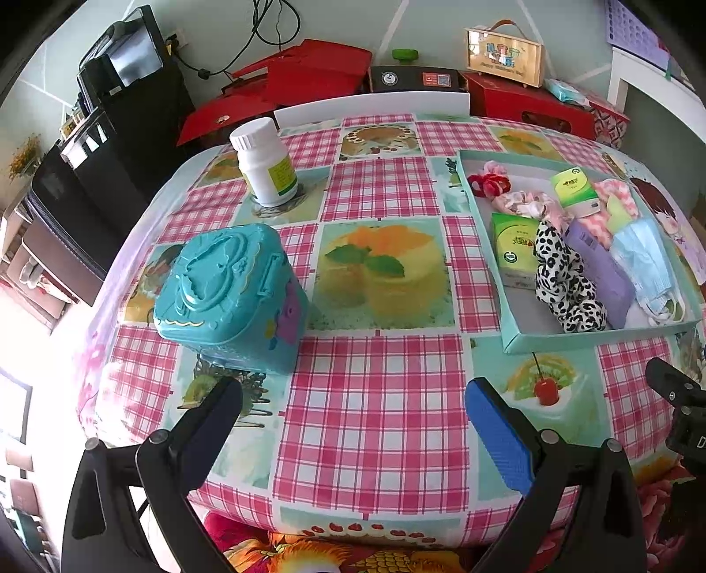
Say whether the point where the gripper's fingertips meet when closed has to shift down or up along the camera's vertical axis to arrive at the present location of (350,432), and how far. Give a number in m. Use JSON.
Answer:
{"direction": "down", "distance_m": 0.048}

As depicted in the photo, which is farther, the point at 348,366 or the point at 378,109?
the point at 378,109

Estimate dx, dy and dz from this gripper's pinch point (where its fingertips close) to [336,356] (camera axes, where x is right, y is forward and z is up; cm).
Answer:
(-1.1, 6.2, -0.4)

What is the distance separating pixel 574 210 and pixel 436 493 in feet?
0.946

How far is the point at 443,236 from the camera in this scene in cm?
23.0

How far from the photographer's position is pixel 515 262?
173 mm

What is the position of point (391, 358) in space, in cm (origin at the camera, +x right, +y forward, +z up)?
(2.7, 18.3, -3.8)

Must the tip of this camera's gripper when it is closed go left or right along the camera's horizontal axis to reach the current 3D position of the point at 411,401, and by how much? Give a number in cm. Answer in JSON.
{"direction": "right", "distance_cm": 3.9}

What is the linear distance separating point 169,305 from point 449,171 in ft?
1.032

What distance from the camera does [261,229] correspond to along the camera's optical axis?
14.8 centimetres

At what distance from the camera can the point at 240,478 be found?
0.147 meters

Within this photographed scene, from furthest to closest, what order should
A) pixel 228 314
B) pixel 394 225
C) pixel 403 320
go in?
pixel 394 225
pixel 403 320
pixel 228 314

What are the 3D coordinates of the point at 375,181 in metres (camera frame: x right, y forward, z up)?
(0.028, 0.292, 0.142)

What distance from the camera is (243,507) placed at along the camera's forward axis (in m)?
0.136

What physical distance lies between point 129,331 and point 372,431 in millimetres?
285

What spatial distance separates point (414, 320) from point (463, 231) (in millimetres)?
103

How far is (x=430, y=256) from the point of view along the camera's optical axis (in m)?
0.221

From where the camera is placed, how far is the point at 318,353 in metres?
0.196

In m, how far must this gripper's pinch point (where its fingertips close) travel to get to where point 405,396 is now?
0.057

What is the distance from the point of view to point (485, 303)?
191mm

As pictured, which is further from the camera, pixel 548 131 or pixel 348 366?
pixel 548 131

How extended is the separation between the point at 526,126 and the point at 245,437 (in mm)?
602

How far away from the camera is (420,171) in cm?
29.1

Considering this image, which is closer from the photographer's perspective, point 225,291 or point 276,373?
point 225,291

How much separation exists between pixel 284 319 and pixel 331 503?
121 mm

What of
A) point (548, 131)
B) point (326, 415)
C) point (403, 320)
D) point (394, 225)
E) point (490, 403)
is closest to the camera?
point (490, 403)

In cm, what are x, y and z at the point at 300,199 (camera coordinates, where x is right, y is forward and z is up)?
(-6.1, 30.1, 12.3)
